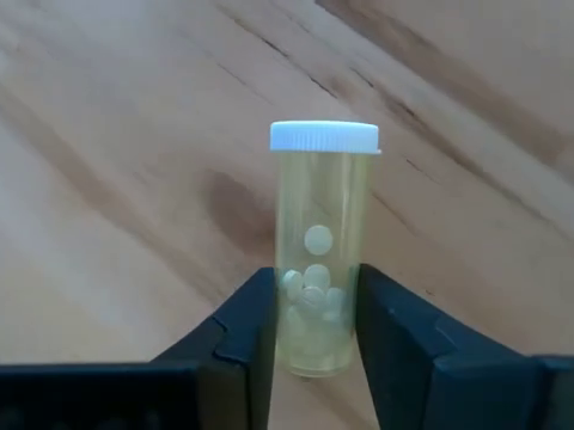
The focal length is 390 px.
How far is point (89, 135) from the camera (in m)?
0.140
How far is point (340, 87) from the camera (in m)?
0.115
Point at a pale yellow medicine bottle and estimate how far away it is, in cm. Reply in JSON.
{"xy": [327, 149], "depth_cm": 9.0}
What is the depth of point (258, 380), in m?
0.071
